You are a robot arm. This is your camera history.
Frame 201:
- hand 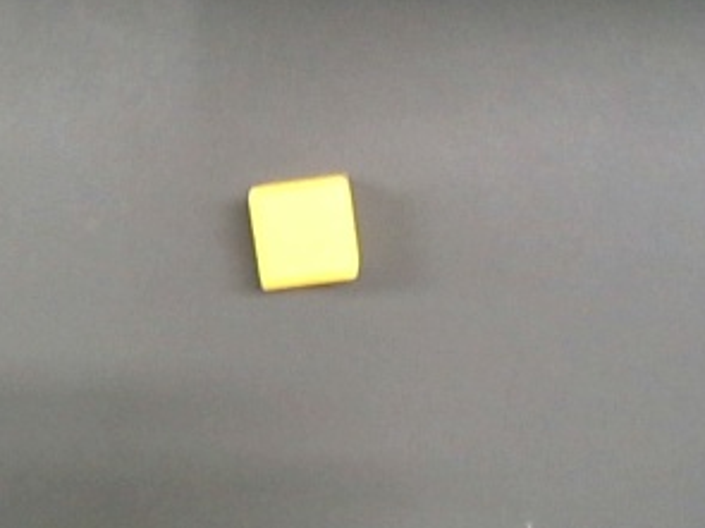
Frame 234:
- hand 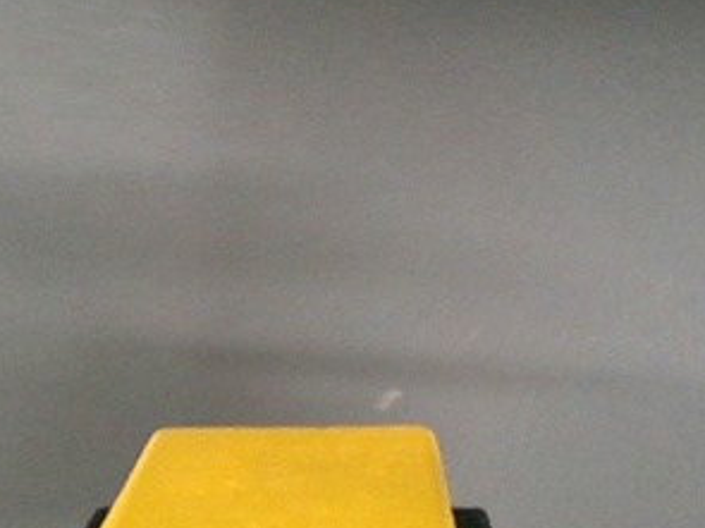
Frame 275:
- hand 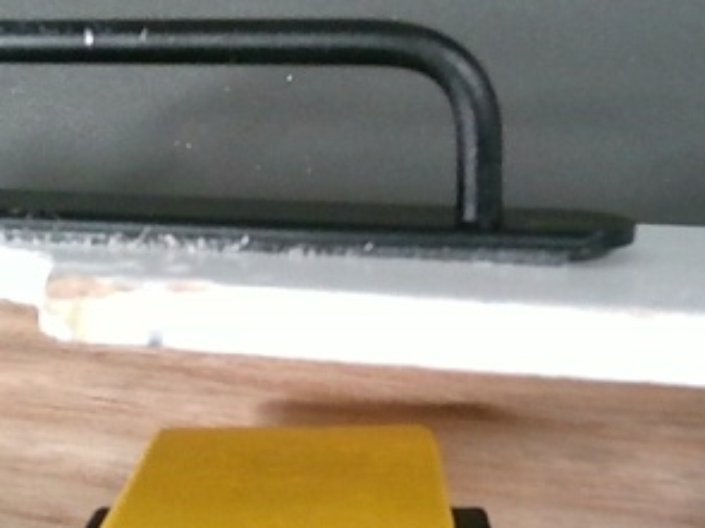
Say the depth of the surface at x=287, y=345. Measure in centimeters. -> about 11.4 cm
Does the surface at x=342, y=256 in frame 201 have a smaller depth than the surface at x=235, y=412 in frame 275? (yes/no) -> no
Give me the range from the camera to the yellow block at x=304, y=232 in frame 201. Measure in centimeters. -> about 46.9 cm
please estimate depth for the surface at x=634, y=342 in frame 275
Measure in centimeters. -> about 10.8 cm
